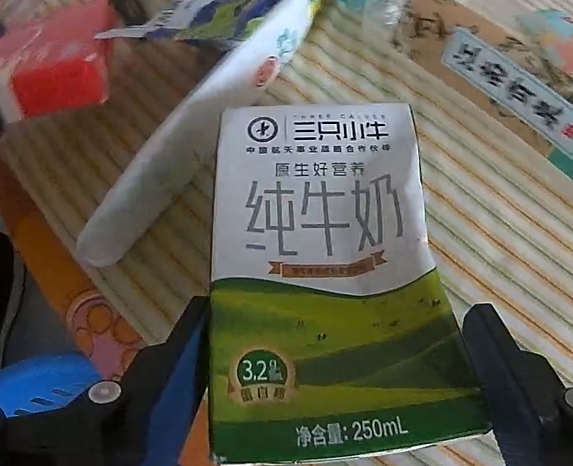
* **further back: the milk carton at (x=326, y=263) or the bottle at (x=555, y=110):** the bottle
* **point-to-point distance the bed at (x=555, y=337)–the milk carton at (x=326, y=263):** 10.3 cm
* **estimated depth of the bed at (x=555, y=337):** 14.9 cm
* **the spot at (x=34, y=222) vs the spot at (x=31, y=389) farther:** the spot at (x=31, y=389)
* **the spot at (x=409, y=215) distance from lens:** 12.2 cm
